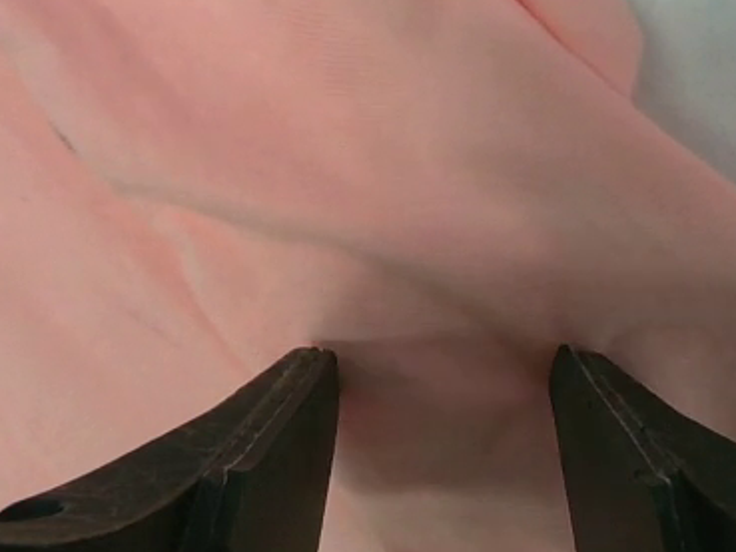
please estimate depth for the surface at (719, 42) I'd estimate 0.126 m.
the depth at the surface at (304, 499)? I'd estimate 0.124 m.
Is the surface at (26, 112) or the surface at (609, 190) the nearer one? The surface at (609, 190).
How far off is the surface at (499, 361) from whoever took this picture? Around 0.152 m.
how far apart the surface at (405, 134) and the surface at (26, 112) Estimated: 0.078 m.
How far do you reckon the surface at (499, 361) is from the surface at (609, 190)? Best guess: 0.040 m.
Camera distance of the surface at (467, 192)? That's 0.140 m.
